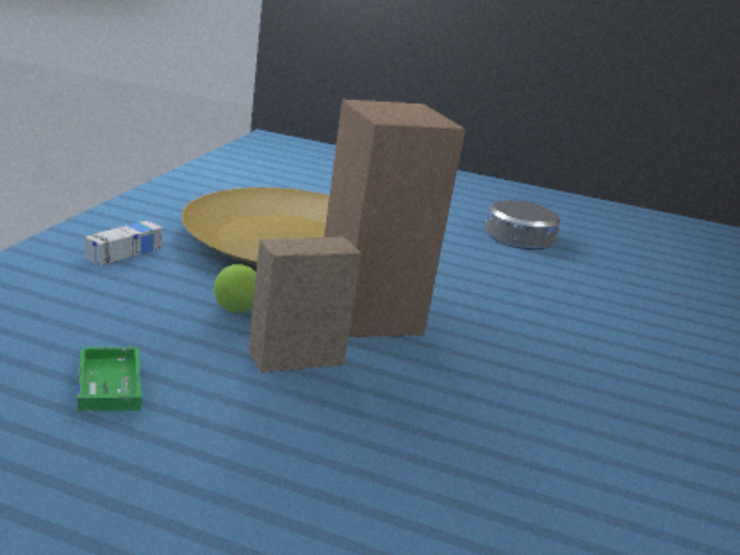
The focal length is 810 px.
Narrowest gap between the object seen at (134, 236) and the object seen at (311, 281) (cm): 20.4
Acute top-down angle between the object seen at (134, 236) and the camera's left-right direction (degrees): 55
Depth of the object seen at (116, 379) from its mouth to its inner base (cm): 0.8
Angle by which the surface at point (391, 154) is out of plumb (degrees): 0
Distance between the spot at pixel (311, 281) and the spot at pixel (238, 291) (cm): 10.4
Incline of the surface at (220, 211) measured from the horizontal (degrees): 27
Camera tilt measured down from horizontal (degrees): 23
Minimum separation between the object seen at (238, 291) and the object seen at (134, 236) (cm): 12.5
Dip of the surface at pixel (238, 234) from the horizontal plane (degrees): 0
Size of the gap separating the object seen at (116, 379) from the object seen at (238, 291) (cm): 10.1
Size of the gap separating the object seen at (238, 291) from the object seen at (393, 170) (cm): 6.2
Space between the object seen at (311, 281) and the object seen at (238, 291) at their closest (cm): 5.2
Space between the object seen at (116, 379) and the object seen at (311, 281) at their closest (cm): 8.9
